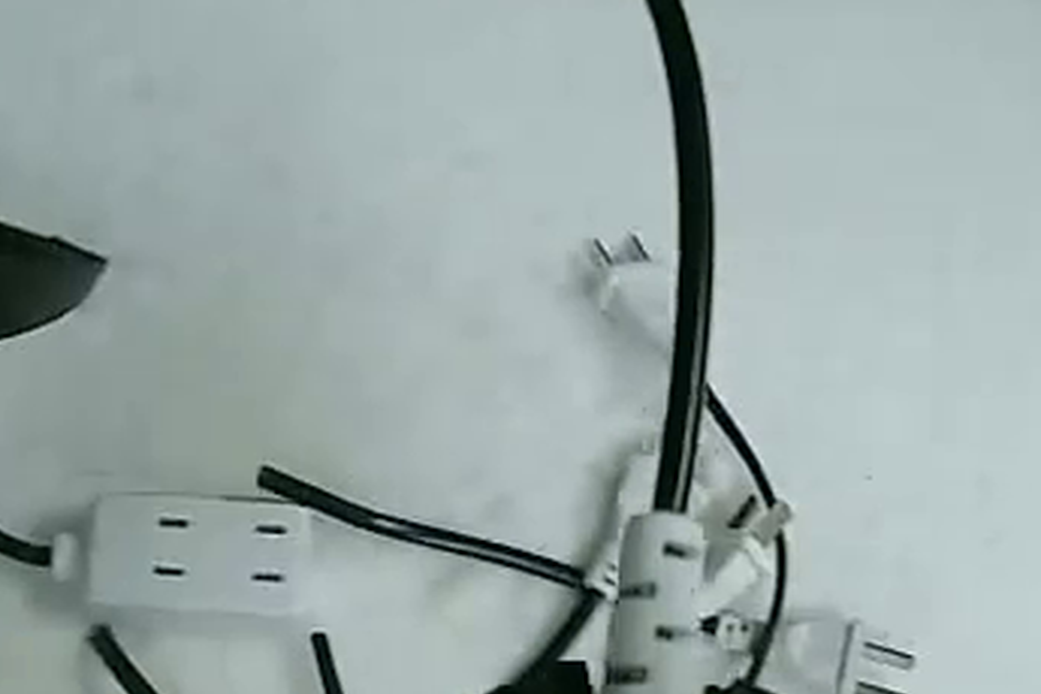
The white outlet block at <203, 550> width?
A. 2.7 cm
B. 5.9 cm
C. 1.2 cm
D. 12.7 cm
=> A.
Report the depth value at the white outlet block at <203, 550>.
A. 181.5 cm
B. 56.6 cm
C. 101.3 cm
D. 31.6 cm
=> D.
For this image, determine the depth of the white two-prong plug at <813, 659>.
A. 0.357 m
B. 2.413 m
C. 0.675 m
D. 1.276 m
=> A.
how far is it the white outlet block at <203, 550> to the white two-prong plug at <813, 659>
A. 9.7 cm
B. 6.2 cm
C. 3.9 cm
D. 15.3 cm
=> D.
